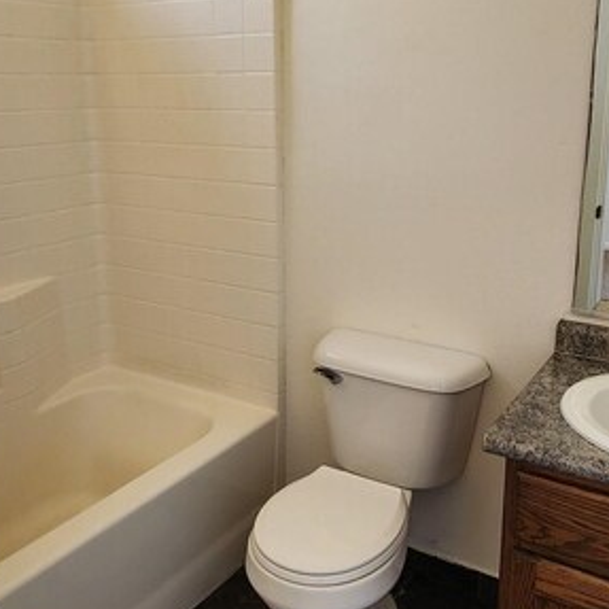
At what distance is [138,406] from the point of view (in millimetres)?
2617

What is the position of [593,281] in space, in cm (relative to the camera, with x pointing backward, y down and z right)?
(-188, -6, 73)

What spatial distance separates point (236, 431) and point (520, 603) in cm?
103

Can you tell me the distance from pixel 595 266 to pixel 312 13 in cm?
104

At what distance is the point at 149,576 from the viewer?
2.05 meters

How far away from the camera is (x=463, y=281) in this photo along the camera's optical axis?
80.9 inches

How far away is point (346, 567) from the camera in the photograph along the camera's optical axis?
5.78ft

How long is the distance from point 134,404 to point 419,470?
1058 mm

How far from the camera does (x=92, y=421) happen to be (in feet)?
8.63

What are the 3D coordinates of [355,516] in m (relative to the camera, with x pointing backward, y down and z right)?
(-1.92, 0.53, 0.13)

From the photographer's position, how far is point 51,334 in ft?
8.27

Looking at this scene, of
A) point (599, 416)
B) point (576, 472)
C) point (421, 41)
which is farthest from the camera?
point (421, 41)

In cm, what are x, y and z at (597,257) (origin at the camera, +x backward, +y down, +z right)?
(-186, -12, 73)

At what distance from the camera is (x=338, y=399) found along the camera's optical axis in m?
2.15

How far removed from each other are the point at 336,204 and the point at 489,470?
2.90 ft

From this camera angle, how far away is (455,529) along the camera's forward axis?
7.52ft

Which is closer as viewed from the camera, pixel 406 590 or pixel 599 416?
pixel 599 416

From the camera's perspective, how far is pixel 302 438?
249cm

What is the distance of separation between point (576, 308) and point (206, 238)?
3.82 ft

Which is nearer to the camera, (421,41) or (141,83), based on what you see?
(421,41)

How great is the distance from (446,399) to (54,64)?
5.33 ft

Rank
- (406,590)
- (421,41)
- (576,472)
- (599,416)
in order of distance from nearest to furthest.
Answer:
(576,472) < (599,416) < (421,41) < (406,590)
